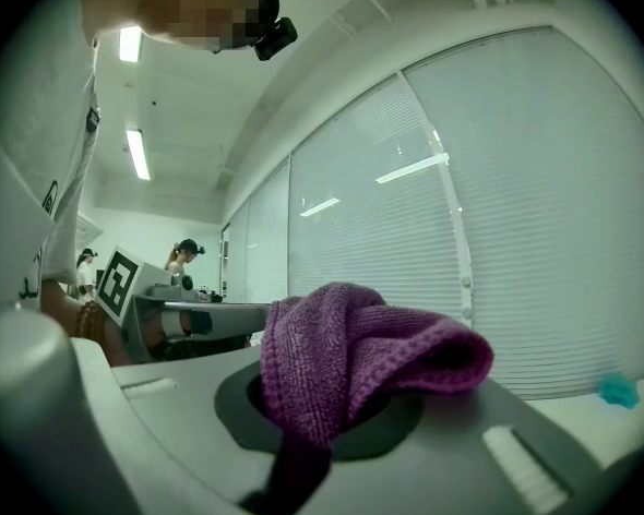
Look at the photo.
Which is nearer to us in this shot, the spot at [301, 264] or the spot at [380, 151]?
the spot at [380, 151]
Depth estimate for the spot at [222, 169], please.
approx. 9.4 ft
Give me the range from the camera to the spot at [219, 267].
approx. 12.1 ft
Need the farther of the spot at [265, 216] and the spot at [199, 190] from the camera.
the spot at [199, 190]
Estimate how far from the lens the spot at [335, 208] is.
approx. 3.1 ft
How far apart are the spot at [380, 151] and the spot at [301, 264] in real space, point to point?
approx. 2.8 ft
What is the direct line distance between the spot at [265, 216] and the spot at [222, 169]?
approx. 7.6 ft
